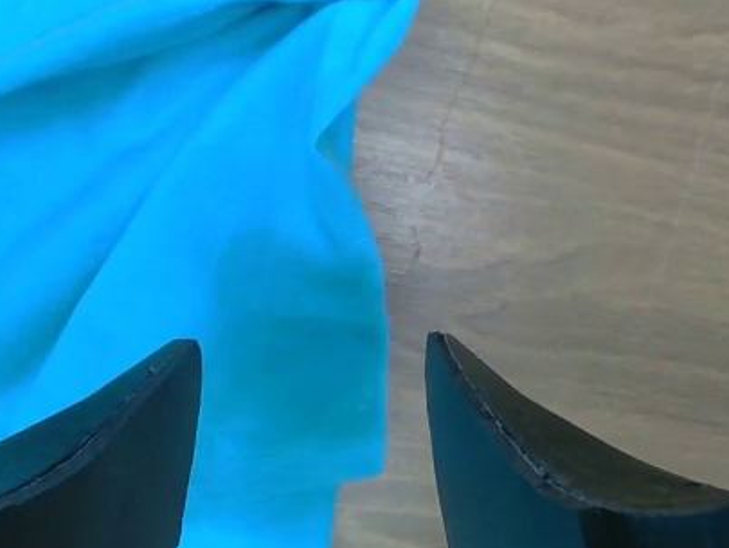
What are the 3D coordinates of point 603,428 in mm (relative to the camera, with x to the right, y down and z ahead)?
(70, 45, 212)

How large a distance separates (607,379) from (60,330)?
0.499 feet

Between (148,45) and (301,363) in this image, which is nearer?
(148,45)

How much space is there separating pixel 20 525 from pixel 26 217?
123mm

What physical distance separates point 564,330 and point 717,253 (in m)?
0.050

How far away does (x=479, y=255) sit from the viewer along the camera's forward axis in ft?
0.639

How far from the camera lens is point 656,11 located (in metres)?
0.190

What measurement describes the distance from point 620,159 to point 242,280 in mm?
107

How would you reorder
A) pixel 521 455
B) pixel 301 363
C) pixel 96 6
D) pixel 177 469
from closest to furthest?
pixel 521 455
pixel 177 469
pixel 96 6
pixel 301 363

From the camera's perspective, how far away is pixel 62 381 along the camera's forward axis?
0.585 feet

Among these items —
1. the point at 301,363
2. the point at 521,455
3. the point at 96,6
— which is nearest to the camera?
the point at 521,455

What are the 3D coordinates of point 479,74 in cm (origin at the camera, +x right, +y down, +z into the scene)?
(3.0, -5.2, 18.5)

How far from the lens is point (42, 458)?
84 mm

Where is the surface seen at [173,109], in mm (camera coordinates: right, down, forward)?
(-47, -40, 172)

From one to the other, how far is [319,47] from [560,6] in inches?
2.56

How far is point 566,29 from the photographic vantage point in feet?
0.612

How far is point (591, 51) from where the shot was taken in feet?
0.620

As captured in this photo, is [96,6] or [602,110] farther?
[602,110]

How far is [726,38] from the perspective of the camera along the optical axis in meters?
0.195

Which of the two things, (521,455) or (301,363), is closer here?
(521,455)

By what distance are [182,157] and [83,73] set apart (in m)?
0.030

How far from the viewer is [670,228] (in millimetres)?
203

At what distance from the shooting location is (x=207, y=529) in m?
0.196
